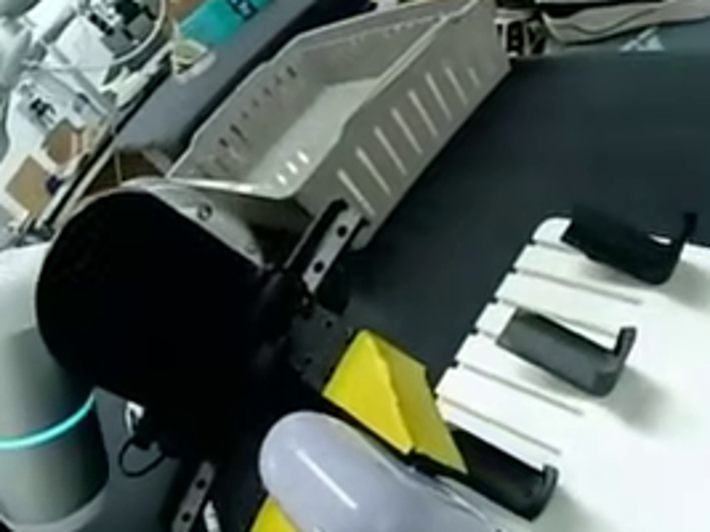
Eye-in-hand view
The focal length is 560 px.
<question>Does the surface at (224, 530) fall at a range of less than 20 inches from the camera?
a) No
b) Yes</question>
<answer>b</answer>
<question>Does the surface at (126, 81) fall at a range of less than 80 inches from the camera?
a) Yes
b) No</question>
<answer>b</answer>
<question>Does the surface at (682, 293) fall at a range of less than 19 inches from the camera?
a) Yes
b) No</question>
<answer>a</answer>
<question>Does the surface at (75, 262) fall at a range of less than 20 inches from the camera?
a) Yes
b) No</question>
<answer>a</answer>
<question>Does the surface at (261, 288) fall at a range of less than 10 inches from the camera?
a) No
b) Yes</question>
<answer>b</answer>
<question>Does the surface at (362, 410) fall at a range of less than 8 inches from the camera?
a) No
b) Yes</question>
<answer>b</answer>
